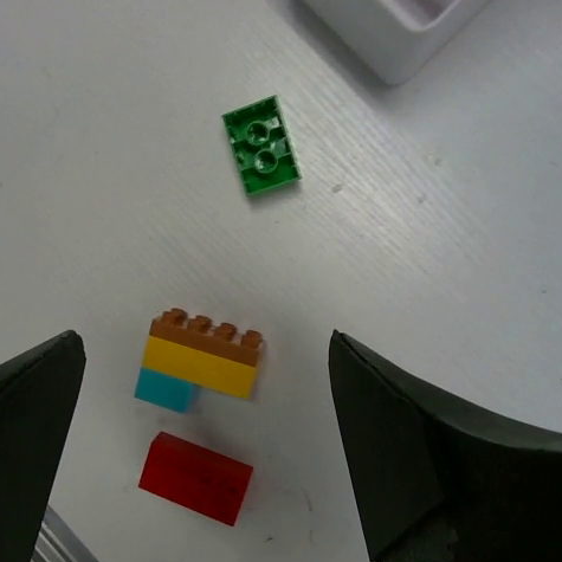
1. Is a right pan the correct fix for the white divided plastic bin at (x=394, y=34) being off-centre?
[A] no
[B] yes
[B]
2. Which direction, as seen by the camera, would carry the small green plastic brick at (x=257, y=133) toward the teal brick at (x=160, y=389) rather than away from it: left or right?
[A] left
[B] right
[A]
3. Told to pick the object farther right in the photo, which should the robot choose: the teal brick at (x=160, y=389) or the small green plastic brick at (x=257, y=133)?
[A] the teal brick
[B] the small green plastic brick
[B]
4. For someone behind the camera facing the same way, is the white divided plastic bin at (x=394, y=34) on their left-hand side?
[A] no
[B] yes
[A]
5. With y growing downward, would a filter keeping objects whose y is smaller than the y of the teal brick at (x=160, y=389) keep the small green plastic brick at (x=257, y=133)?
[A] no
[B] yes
[B]
